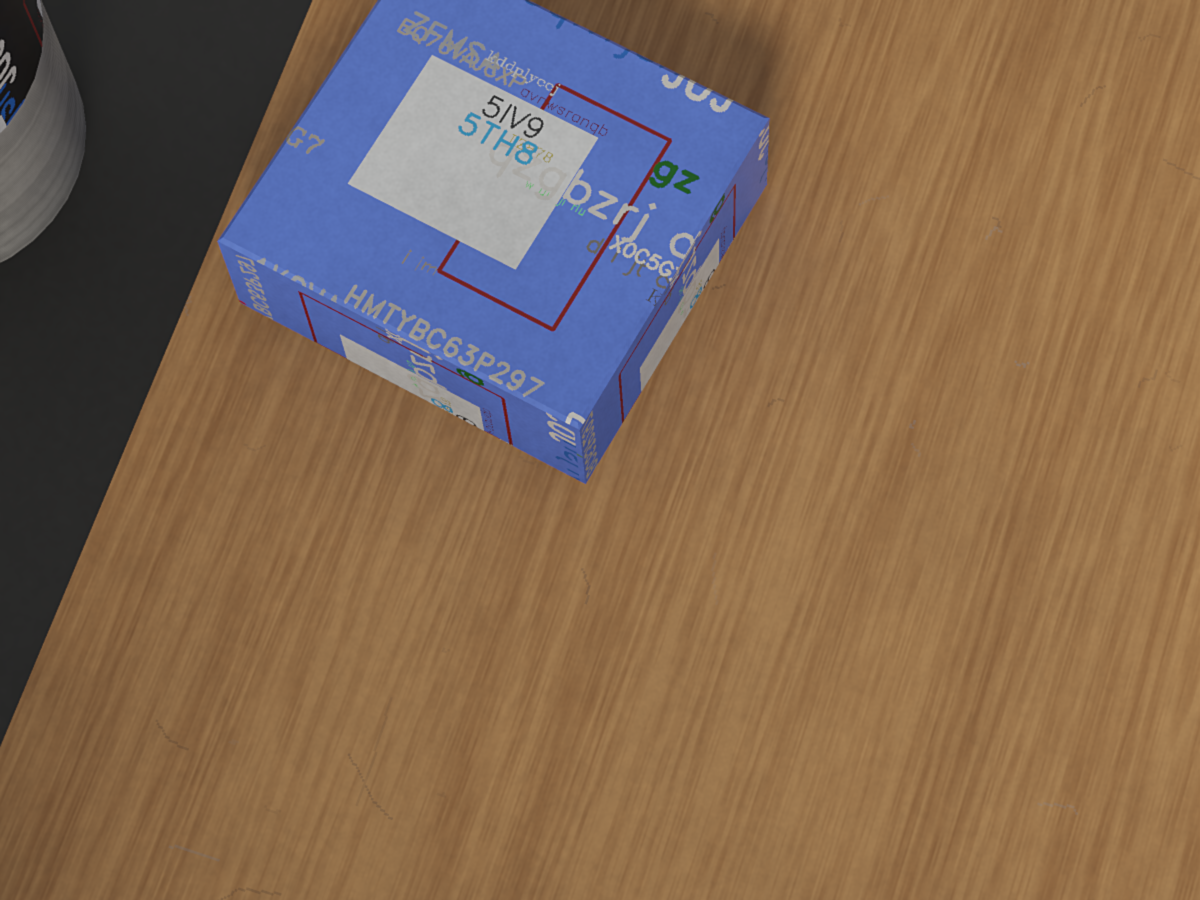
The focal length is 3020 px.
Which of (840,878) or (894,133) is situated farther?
(894,133)

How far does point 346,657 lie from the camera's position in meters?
0.54

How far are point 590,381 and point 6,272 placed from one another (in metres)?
0.12

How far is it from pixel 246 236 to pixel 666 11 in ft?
0.33

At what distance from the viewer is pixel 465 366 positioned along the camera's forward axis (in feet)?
1.74

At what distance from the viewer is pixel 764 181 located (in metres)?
0.57

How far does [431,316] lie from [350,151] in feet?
0.12

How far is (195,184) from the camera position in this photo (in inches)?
22.73

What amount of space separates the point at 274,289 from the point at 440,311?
0.03 m

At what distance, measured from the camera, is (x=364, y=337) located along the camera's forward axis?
544mm

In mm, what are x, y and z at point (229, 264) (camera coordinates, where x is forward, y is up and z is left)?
(548, 34, 67)

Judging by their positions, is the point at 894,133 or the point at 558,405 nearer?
the point at 558,405

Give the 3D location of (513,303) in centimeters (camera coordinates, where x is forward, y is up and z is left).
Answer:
(53.3, 2.6, 1.5)

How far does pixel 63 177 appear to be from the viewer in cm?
57.1

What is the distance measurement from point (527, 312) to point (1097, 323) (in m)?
0.11

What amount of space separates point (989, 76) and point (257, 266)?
0.15 metres

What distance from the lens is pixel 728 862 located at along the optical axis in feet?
1.73

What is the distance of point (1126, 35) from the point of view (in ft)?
1.90

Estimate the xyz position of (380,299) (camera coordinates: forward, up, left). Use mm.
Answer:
(534, 27, 39)

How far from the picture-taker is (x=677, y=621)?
0.54 m
